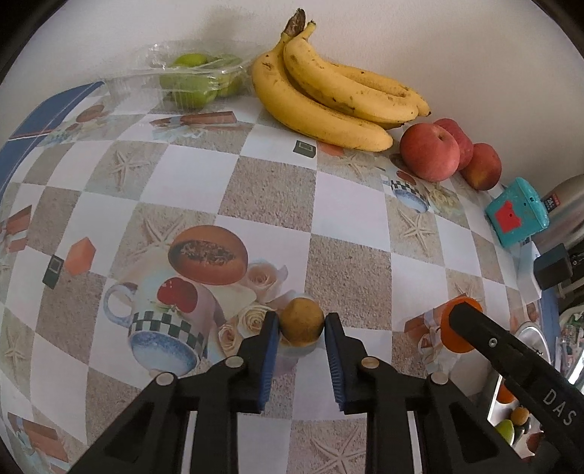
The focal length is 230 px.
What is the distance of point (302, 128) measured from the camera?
0.208 metres

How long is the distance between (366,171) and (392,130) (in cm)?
12.8

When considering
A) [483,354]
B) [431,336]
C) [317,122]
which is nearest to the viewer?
[483,354]

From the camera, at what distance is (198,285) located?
0.427 feet

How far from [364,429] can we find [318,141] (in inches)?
9.79

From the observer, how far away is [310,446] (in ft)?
0.309

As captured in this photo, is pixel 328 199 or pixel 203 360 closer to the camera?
pixel 203 360

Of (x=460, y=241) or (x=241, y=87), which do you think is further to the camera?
(x=241, y=87)

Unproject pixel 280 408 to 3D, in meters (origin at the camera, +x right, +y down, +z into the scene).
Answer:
(-0.007, 0.096, 0.105)

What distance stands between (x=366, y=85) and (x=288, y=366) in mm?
280

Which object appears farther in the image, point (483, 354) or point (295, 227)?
point (295, 227)

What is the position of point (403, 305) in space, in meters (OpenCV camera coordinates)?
(0.083, 0.050, 0.153)

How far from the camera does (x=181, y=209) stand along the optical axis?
15.0 centimetres

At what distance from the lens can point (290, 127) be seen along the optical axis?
8.46 inches

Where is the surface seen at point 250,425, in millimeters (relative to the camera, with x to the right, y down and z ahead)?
(-25, 105, 96)

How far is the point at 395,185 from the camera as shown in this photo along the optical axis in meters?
0.214

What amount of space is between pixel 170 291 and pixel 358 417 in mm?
142

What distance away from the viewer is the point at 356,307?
0.474ft

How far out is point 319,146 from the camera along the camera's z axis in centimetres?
21.6

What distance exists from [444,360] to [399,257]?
0.313 ft

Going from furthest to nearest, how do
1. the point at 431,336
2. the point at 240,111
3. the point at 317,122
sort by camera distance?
the point at 240,111, the point at 317,122, the point at 431,336

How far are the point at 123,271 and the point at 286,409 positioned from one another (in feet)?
0.439

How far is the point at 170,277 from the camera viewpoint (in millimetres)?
128
